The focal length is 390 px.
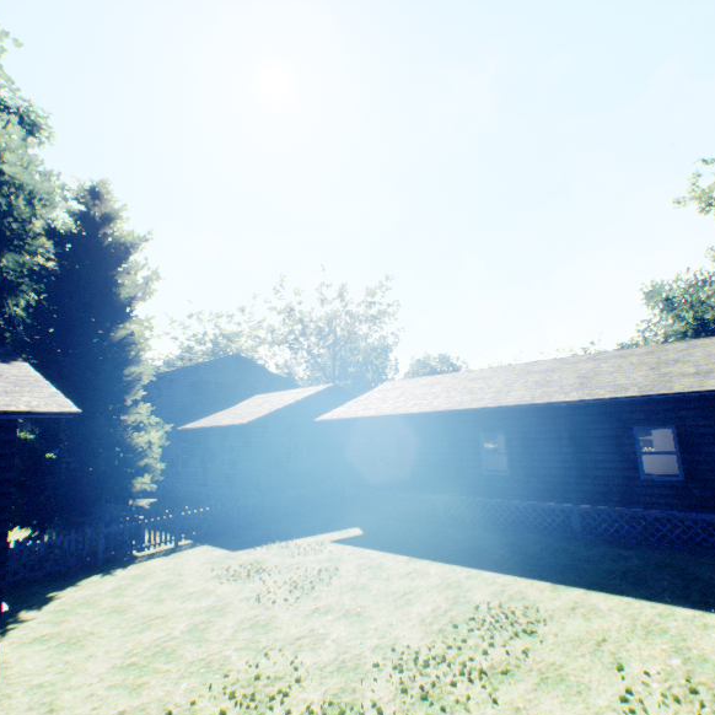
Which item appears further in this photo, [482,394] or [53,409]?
[482,394]

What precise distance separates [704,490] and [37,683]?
52.2ft

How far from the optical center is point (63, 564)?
38.8ft

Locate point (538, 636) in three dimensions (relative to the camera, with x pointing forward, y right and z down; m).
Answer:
(7.01, 3.32, 5.13)

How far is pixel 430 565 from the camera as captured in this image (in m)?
11.0

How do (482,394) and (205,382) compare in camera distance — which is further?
(205,382)

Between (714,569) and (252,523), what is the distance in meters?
15.8

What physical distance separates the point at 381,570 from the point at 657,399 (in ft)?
32.0

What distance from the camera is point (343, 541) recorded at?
546 inches

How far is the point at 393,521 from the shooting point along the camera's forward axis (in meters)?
16.4

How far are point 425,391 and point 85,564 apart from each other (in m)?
14.5

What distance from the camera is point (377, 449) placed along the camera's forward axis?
18.2m

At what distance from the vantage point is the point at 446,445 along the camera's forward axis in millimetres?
16057

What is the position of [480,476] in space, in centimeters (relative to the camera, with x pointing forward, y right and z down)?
(1501, 477, 462)

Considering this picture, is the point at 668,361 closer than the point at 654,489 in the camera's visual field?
No

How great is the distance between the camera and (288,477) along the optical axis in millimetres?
20710

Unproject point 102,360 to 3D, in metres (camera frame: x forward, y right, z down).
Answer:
(16.75, -10.80, 0.18)

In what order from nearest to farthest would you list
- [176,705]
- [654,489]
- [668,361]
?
[176,705] → [654,489] → [668,361]

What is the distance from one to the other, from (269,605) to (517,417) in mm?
10276

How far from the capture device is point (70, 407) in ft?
23.3

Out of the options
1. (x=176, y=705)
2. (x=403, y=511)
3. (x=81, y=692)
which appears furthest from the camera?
(x=403, y=511)

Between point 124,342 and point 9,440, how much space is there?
11.0m

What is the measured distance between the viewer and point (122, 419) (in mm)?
16820
